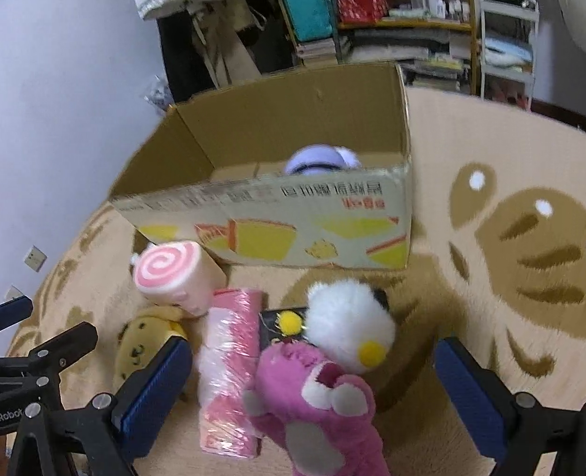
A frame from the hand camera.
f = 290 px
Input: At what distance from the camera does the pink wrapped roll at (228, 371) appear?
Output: Roughly 0.191 m.
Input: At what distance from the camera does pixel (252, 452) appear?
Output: Roughly 0.160 m.
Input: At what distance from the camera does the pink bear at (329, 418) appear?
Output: Roughly 0.122 m.
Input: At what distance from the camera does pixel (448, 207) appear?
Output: Roughly 0.235 m.
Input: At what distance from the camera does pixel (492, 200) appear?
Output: Roughly 0.223 m.
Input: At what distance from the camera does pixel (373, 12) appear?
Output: Roughly 0.738 m.
